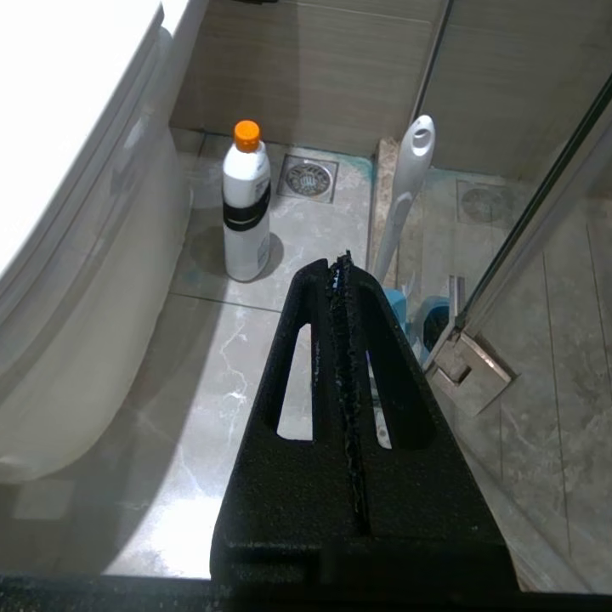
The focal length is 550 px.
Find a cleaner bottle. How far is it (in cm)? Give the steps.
Pixel: (246, 204)
Opposite edges: (222, 200), (269, 200)
Apparent size = 269 - 222 = 47 px
Physical size: about 6.4 cm
Distance from the camera = focal length * physical size / apparent size = 550 * 6.4 / 47 = 74.9 cm
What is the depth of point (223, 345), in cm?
78.9
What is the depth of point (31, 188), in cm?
37.2
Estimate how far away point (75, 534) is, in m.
0.649
